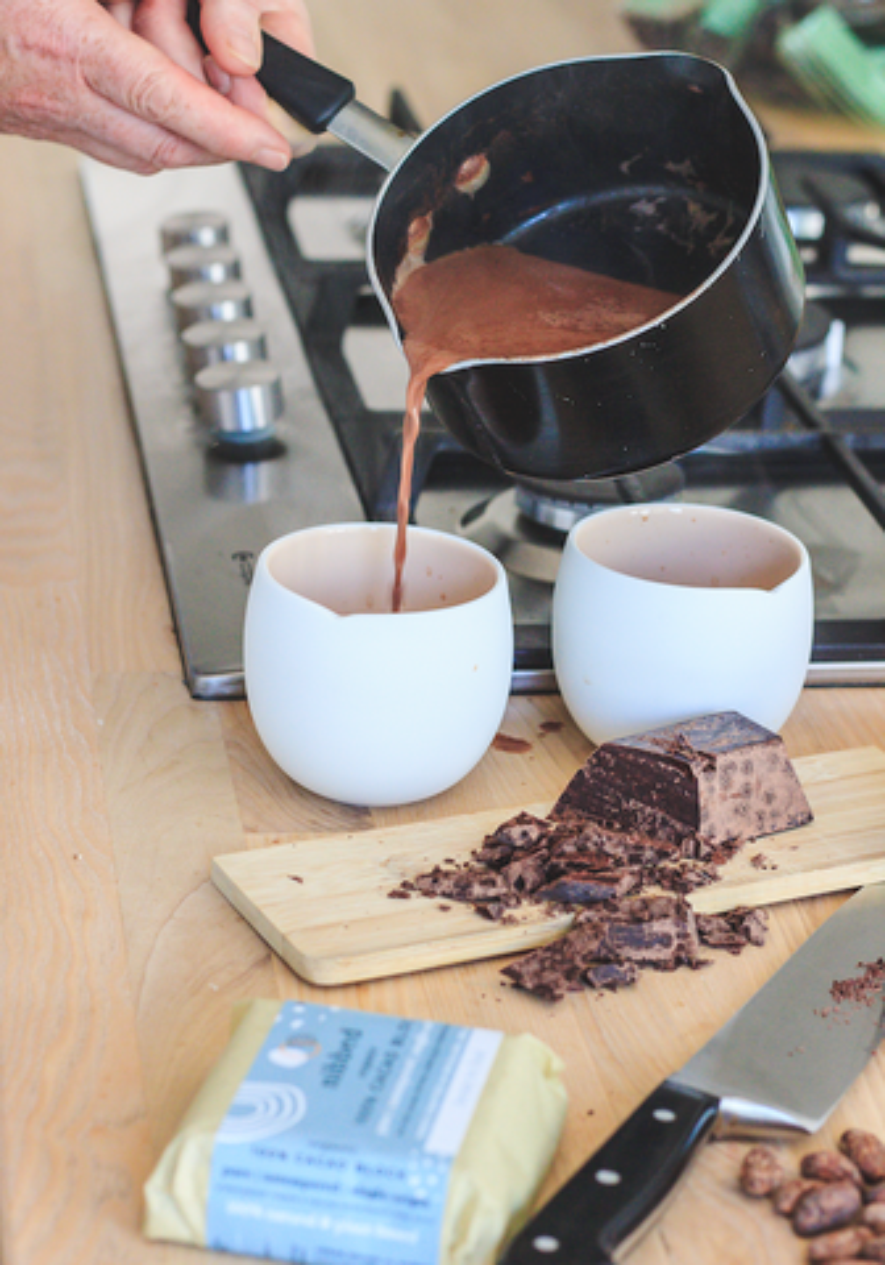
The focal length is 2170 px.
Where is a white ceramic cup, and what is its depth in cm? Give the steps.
Position in the image: (377, 660)
Edge pixels: (354, 525), (401, 802)
Span in pixels = √((401 − 354)² + (802 − 525)²) = 281 px
True span ≈ 8.7 cm
Depth = focal length × true span / span in pixels = 2170 × 8.7 / 281 = 67.2 cm
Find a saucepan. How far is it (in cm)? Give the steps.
Position in the image: (596, 212)
Edge pixels: (269, 38), (759, 391)
Span in pixels = √((759 − 269)² + (391 − 38)²) = 604 px
True span ≈ 20.7 cm
Depth = focal length × true span / span in pixels = 2170 × 20.7 / 604 = 74.4 cm
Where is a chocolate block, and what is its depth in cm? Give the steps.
Position in the image: (691, 784)
Edge pixels: (567, 786), (796, 781)
Span in pixels = √((796 − 567)² + (786 − 781)²) = 229 px
True span ≈ 7.0 cm
Depth = focal length × true span / span in pixels = 2170 × 7.0 / 229 = 66.3 cm
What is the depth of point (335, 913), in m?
0.63
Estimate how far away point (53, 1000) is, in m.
0.61
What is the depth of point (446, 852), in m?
0.66
